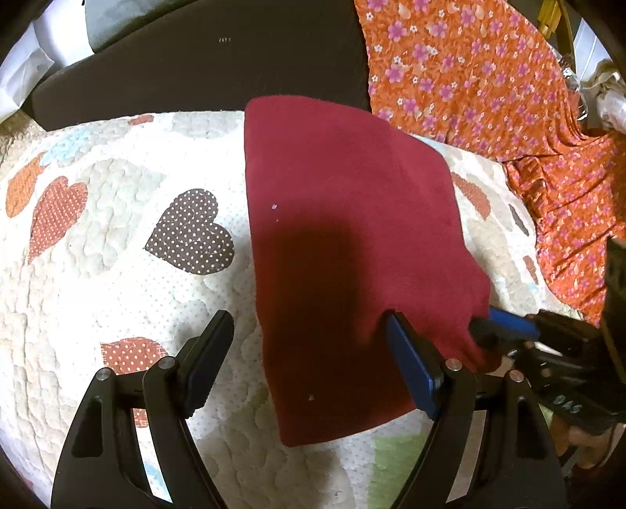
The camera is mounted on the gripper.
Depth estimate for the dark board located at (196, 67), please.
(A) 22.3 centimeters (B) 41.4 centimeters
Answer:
A
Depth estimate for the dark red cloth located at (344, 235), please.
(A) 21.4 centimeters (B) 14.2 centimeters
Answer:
B
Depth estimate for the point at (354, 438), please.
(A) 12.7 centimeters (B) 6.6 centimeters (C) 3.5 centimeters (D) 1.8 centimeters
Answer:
A
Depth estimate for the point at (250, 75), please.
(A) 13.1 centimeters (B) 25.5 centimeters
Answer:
B
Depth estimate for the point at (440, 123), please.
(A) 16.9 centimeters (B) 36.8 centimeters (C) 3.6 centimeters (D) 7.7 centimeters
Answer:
B
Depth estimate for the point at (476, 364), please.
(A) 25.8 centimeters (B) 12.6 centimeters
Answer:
B
